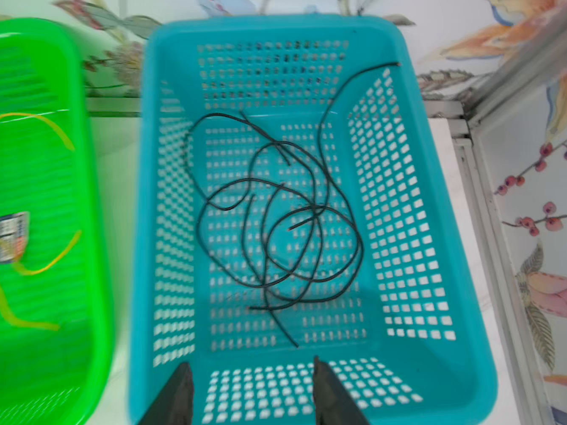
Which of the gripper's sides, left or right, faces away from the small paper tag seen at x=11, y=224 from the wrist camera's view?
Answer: Right.
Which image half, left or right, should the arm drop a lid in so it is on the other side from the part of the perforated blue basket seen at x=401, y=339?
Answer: Left.
